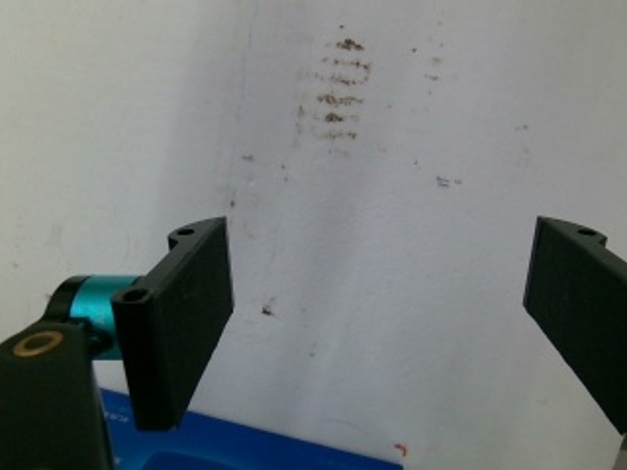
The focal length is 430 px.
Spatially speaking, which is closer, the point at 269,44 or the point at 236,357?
the point at 269,44

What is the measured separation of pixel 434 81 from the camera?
0.259 m

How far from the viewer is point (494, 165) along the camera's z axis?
26.2 centimetres

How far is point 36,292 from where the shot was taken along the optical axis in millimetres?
310

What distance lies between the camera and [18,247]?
1.006 ft

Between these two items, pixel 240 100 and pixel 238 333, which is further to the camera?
pixel 238 333

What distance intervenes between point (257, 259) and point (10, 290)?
0.178 m

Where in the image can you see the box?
(251,457)

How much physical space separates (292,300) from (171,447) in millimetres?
117

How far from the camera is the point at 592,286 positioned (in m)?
0.079

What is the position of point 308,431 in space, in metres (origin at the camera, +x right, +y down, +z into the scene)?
(-0.003, 0.139, 0.300)

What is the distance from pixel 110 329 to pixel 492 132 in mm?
248

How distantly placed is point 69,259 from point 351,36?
9.47 inches

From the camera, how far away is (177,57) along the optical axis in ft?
0.907

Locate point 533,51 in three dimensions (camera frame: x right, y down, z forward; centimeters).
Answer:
(13.5, -11.2, 25.0)

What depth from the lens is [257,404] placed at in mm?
302

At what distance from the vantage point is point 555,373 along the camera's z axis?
27.6cm
